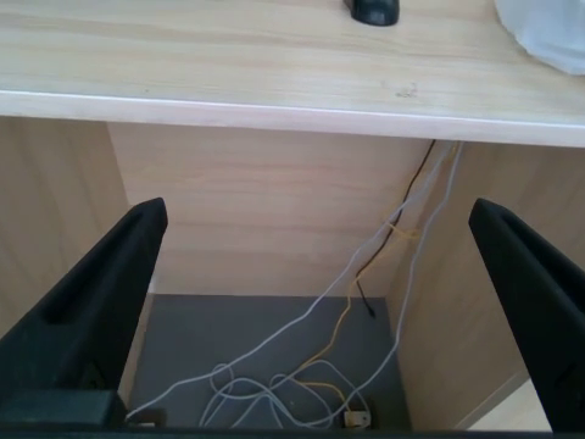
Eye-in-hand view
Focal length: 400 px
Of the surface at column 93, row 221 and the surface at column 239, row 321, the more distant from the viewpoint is the surface at column 239, row 321.
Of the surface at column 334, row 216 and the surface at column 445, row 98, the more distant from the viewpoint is the surface at column 334, row 216.
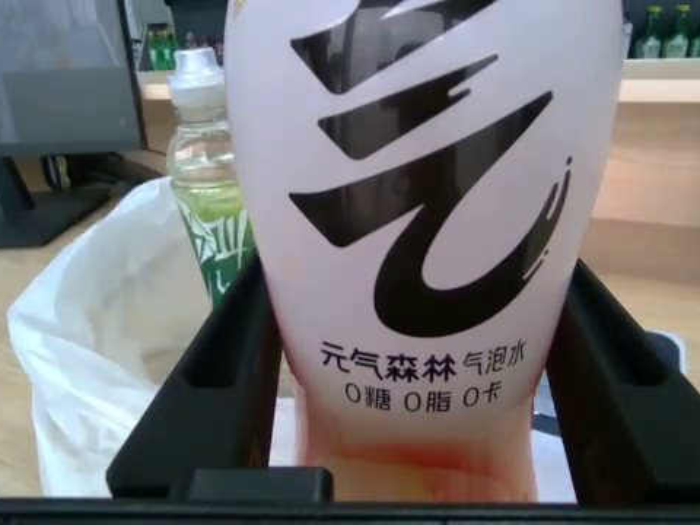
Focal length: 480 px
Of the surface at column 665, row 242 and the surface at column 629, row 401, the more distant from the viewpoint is the surface at column 665, row 242.
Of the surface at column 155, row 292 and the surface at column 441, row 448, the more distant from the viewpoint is the surface at column 155, row 292.
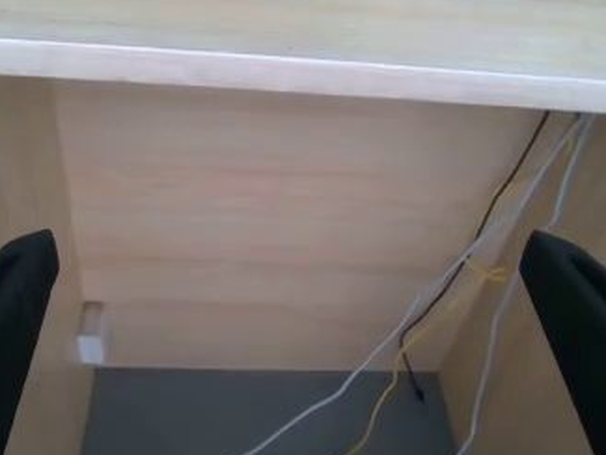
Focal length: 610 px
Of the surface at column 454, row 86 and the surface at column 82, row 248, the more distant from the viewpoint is the surface at column 82, row 248.
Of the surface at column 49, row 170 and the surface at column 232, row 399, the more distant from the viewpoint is the surface at column 232, row 399.
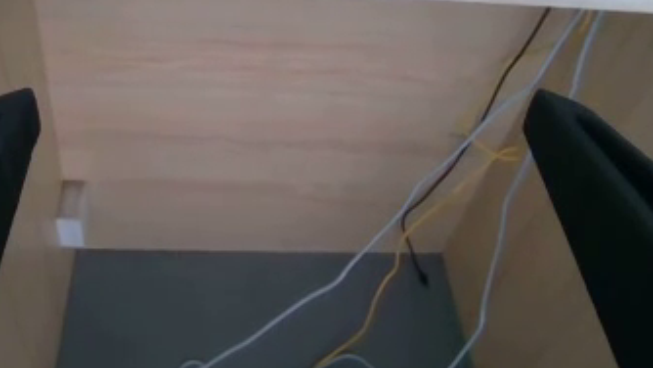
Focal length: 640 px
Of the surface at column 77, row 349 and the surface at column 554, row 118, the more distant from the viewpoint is the surface at column 77, row 349.
